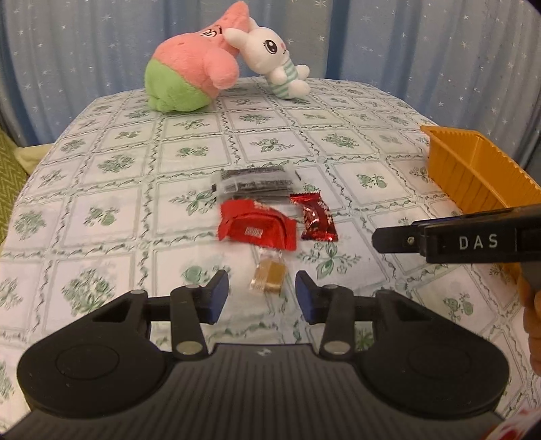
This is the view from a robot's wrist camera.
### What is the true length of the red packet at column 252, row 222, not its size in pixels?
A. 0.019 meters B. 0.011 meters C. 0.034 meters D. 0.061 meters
D

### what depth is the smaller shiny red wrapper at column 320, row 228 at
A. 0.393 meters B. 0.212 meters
B

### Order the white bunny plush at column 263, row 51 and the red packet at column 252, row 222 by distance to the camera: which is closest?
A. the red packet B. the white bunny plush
A

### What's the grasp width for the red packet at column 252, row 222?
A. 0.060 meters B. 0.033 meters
B

